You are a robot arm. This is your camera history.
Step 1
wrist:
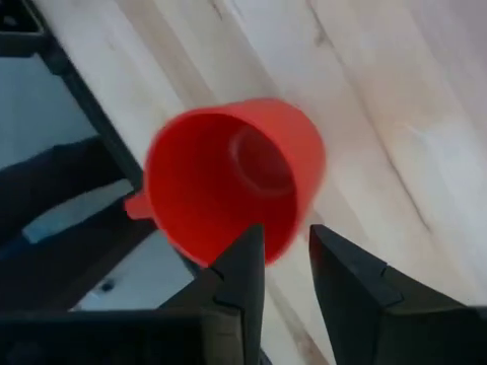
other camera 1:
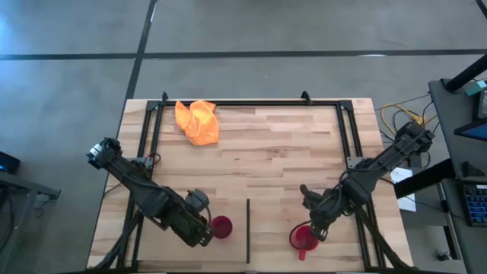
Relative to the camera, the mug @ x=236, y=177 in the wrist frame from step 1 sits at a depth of ten inches.
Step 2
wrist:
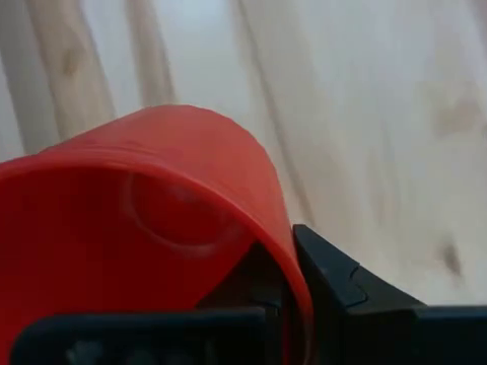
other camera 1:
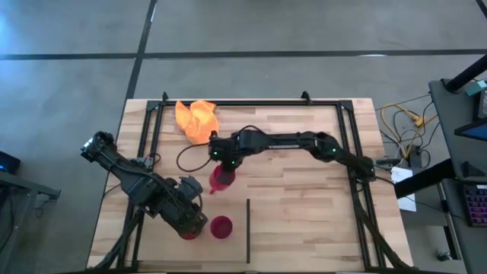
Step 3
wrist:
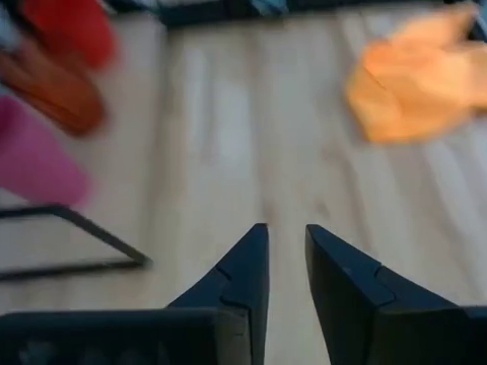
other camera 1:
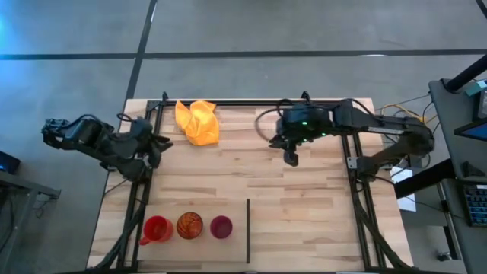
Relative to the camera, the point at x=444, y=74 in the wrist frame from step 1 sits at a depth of seven inches.
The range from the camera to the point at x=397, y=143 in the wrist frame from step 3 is seventeen inches.
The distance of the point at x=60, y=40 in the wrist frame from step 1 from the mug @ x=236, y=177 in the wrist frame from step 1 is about eight inches.
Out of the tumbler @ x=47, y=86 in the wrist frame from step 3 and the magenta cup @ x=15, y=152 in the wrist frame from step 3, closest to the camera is the magenta cup.
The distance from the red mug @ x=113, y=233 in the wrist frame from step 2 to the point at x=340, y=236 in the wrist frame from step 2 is five inches.
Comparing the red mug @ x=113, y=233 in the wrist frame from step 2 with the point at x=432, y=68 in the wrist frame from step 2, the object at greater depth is the point at x=432, y=68 in the wrist frame from step 2.
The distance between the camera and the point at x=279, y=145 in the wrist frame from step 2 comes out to eight inches.
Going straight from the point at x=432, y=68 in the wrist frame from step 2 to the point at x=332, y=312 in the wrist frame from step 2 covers seven inches.
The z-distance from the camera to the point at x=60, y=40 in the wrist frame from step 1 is eleven inches.
